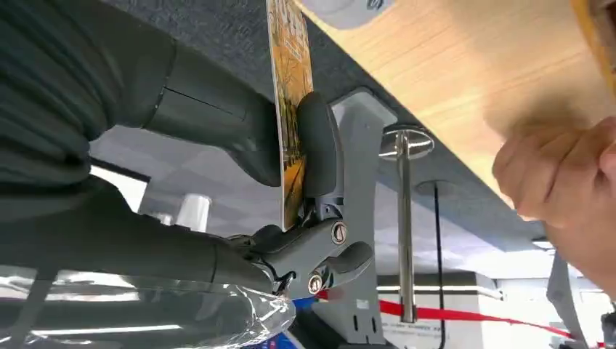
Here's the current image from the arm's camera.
distance the surface at (274, 201) and the surface at (540, 128)
[metres] Use a full sentence.
The segment joining the surface at (274, 201) and the surface at (540, 128) has a length of 2.8 m.
What's farther from the viewpoint: the surface at (537, 134) or the surface at (370, 274)? Use a full sentence.
Of the surface at (537, 134) and the surface at (370, 274), the one with the larger depth is the surface at (370, 274).
Say which is more distant from the camera: the surface at (588, 81) or the surface at (540, 128). Use a full sentence.
Of the surface at (588, 81) and the surface at (540, 128), the one sitting further away is the surface at (540, 128).
Which one is closer to the lens, the surface at (274, 201) or the surface at (263, 49), in this image? Use a full sentence.
Looking at the surface at (274, 201) and the surface at (263, 49), the camera sits closer to the surface at (263, 49).
Report the depth value at the surface at (172, 26). [metres] Use a full sentence.
The depth at the surface at (172, 26) is 1.3 m.
